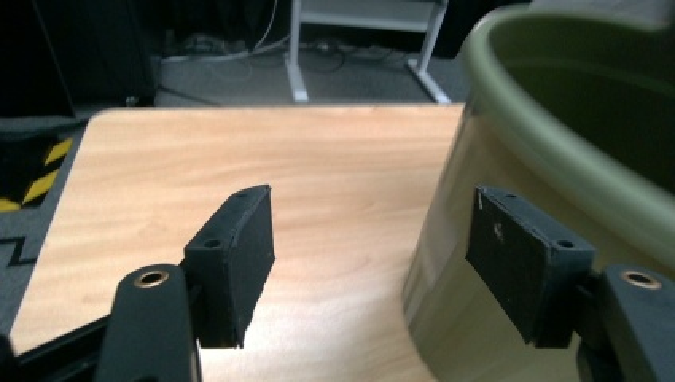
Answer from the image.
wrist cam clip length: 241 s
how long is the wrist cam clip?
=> 241 s
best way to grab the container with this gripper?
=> Pinch the rim from above, one finger inside.
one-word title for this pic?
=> Gripper
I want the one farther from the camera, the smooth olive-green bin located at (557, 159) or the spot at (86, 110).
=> The spot at (86, 110)
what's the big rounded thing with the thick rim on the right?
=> It's a green open-topped container, like a bin or bucket.
